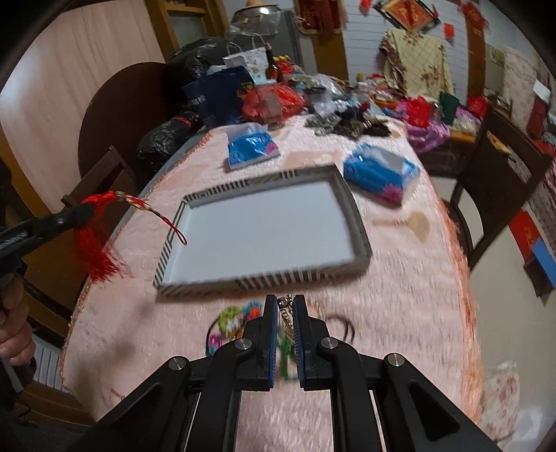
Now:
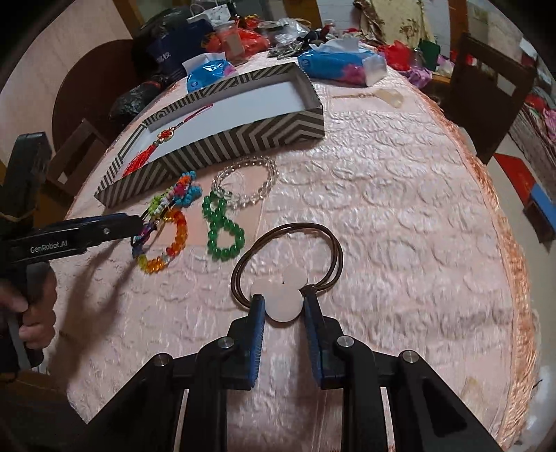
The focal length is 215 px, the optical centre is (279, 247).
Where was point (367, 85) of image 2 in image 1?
[401, 205]
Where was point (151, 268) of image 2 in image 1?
hidden
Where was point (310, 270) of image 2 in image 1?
hidden
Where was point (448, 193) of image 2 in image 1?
[438, 338]
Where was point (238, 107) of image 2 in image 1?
[287, 215]
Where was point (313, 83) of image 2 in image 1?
[355, 197]
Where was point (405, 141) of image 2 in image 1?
[421, 287]
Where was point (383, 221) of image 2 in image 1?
hidden
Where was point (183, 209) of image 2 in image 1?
hidden
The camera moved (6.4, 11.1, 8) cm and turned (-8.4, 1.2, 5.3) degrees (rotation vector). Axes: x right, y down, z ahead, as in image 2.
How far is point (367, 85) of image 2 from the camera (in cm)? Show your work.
Match in image 1: (401, 205)
Lens distortion: too large to triangulate
Estimated depth ≈ 24.6 cm
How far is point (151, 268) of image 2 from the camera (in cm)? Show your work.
Match in image 1: hidden, so can't triangulate
Estimated depth ≈ 17.0 cm
